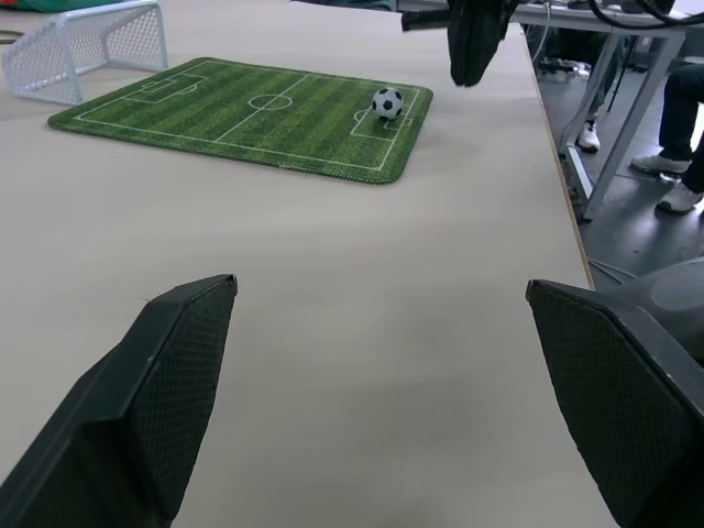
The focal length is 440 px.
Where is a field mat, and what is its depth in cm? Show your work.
Position in the image: (241, 111)
Edge pixels: (103, 95), (417, 138)
Apparent size = √((417 - 103)² + (138 - 95)²) = 317 px
True size ≈ 22.1 cm
Distance from the camera = focal length × true size / apparent size = 440 × 22.1 / 317 = 30.7 cm
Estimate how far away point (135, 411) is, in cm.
5.8
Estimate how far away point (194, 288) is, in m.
0.086
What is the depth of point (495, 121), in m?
0.322
